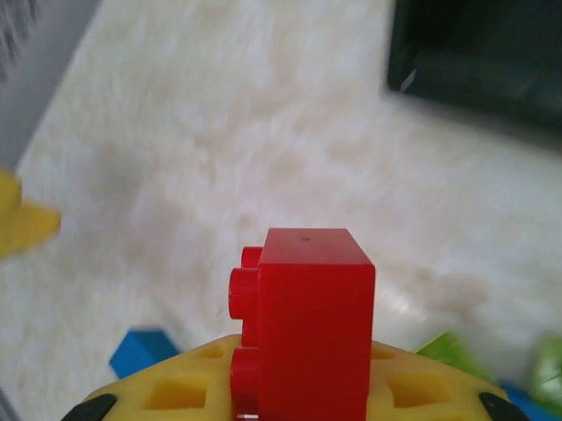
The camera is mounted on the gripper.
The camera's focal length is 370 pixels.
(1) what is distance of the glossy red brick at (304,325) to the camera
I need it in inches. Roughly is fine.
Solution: The glossy red brick at (304,325) sits about 2 inches away.
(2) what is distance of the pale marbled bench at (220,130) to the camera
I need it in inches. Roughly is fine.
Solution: The pale marbled bench at (220,130) sits about 12 inches away.
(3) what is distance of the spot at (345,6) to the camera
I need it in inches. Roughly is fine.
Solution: The spot at (345,6) sits about 11 inches away.
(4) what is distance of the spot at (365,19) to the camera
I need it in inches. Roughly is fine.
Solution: The spot at (365,19) sits about 11 inches away.
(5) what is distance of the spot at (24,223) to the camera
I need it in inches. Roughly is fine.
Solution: The spot at (24,223) sits about 10 inches away.
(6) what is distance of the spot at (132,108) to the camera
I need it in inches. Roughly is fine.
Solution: The spot at (132,108) sits about 15 inches away.
